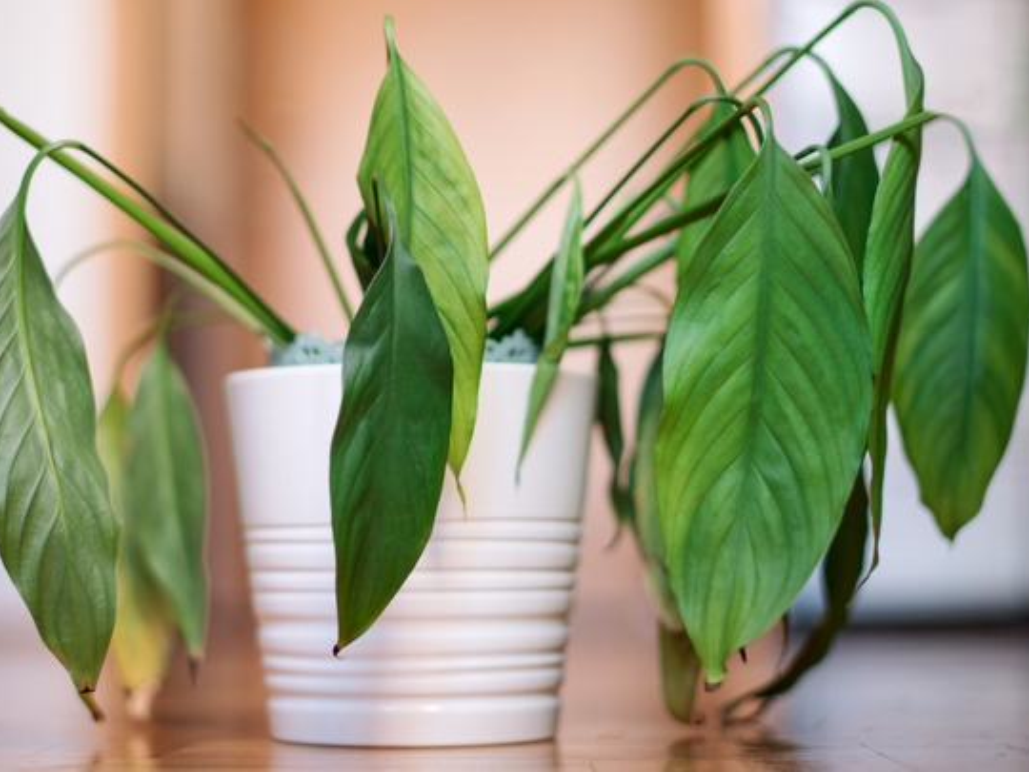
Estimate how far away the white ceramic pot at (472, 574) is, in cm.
61.7
